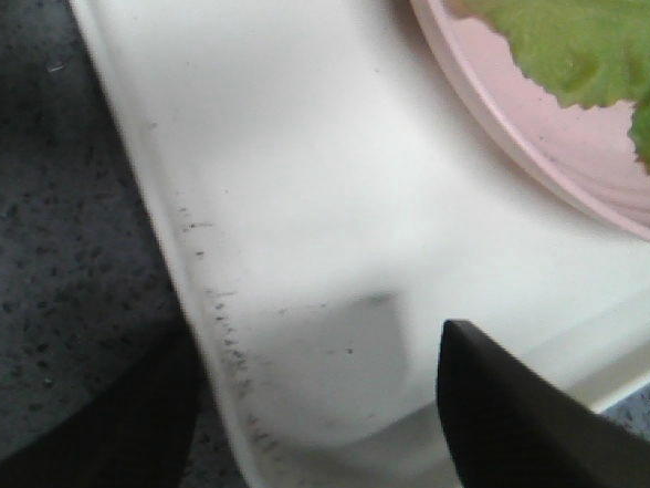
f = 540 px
point (458,112) depth (from camera) - 14.6 centimetres
larger camera distance point (574,424) or point (262,463) - Point (262,463)
point (604,224) vs point (190,328) closest - Point (190,328)
camera range to point (302,386) - 13.2 centimetres
Euclidean distance point (458,112) to point (81,155) - 9.4 centimetres
depth to point (81,155) - 11.7 centimetres
